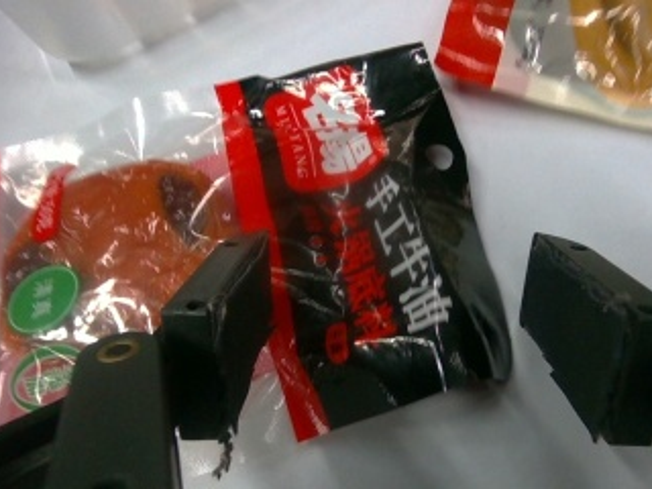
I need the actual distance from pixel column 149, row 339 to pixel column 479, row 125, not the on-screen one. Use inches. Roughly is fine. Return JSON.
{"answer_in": 5}
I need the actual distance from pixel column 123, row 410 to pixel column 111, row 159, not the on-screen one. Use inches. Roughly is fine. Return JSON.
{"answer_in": 4}
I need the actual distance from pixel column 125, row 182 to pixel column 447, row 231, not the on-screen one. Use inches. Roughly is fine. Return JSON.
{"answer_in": 3}
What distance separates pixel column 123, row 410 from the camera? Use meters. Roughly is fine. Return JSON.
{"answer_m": 0.05}
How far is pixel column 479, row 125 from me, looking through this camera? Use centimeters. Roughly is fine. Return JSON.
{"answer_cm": 14}
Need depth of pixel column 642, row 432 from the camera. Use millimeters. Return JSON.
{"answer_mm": 64}
